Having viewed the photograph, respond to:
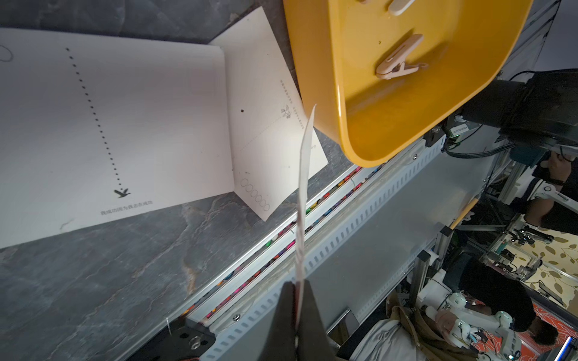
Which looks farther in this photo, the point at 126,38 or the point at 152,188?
the point at 152,188

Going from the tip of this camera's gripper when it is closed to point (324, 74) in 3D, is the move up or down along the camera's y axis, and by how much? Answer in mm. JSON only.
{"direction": "up", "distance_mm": 106}

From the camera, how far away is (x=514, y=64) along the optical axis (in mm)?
406

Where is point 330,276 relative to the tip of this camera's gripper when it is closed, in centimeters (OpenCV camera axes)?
(6.9, 11.5, 26.7)

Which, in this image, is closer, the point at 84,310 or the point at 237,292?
the point at 84,310

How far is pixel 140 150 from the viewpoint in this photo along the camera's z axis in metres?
0.130

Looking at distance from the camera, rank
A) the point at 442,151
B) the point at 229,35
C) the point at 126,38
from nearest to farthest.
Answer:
1. the point at 126,38
2. the point at 229,35
3. the point at 442,151

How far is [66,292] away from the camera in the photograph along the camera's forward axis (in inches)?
5.67

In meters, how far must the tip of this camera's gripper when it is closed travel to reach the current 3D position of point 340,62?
0.110

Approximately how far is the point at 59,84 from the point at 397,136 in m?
0.223

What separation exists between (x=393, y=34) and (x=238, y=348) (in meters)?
0.420

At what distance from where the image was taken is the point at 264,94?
0.514ft

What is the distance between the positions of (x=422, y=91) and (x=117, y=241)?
11.95 inches

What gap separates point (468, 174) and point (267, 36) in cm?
65.9

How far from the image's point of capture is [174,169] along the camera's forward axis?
0.145 metres

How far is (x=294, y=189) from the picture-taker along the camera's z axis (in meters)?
0.220

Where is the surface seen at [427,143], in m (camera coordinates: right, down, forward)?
(0.226, -0.053, 0.337)

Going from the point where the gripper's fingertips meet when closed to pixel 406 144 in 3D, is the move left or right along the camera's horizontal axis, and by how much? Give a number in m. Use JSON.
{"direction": "right", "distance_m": 0.098}

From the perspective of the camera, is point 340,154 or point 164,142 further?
point 340,154

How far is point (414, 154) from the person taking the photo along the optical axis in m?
0.337

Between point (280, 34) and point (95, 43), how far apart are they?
105mm

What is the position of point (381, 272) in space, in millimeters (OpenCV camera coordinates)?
(223, 221, 505)

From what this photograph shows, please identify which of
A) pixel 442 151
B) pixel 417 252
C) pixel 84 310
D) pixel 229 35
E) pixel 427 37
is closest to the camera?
pixel 229 35

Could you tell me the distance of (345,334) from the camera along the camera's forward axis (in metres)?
0.526

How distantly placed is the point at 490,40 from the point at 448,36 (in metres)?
0.039

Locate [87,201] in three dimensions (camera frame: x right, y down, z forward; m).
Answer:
(-0.127, 0.013, 0.126)

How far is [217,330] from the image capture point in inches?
9.92
